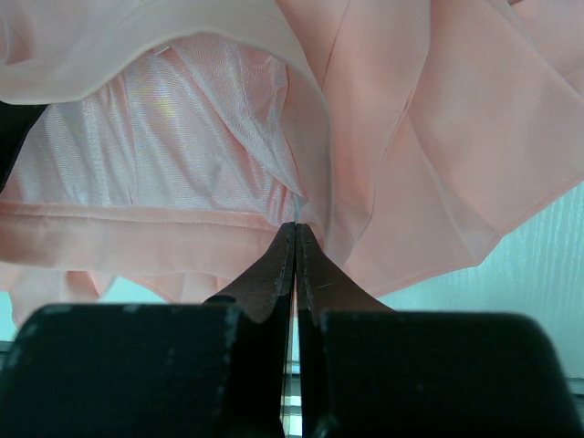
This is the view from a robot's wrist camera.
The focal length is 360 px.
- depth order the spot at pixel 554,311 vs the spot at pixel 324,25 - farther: The spot at pixel 554,311.
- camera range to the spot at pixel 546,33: 0.185 meters.
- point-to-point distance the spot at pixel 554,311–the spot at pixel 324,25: 0.250 meters.
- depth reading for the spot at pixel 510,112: 0.204 meters.
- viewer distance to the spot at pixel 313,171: 0.204 meters.
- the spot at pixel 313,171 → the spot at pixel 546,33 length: 0.142 meters.
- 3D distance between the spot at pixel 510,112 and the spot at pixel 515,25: 0.046 meters.
